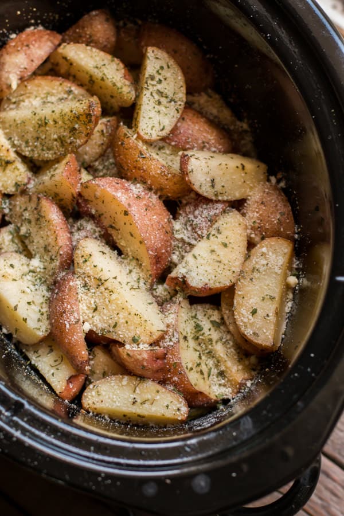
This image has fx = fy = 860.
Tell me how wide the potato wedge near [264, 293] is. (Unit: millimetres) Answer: 28 millimetres, roughly.
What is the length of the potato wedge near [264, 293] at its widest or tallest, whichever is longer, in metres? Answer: I'd say 0.060 metres.
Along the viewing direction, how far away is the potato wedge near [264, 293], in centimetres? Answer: That's 47.3 centimetres.
